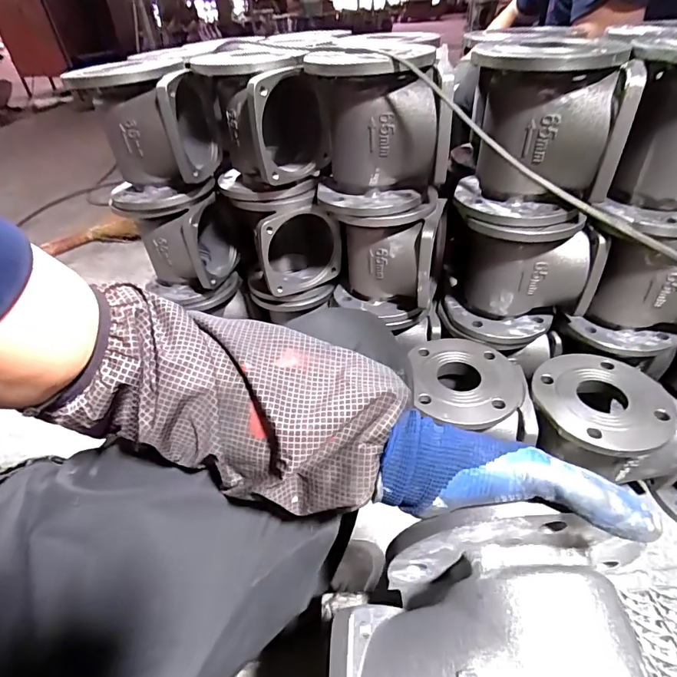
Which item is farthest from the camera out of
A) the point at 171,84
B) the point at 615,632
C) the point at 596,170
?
the point at 171,84

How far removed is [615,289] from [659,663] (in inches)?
18.15

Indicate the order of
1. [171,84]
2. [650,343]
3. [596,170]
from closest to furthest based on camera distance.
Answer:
[596,170] → [171,84] → [650,343]

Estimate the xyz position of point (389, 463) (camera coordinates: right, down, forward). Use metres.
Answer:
(0.031, 0.076, 0.265)

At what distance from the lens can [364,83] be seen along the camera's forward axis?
1.789 ft

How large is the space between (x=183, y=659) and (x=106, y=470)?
0.135 metres

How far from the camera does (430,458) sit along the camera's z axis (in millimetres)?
262

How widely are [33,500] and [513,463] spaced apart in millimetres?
316

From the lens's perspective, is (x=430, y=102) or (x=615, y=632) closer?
(x=615, y=632)

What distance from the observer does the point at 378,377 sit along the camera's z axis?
0.278 meters

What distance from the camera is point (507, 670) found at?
0.238m

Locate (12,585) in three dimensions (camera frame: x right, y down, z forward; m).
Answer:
(-0.199, 0.151, 0.267)

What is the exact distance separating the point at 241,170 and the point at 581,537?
2.264ft

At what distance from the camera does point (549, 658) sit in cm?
23.8

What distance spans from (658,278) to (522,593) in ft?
1.753

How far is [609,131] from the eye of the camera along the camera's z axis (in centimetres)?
50.4

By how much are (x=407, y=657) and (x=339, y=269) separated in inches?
26.36

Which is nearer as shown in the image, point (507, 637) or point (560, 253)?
point (507, 637)

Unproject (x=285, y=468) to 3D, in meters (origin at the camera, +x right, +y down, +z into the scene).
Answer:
(-0.031, 0.076, 0.255)

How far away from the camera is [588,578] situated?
264 millimetres

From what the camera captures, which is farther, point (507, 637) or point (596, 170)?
point (596, 170)

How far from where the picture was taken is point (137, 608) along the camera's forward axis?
10.99 inches

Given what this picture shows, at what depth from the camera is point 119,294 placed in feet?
0.868
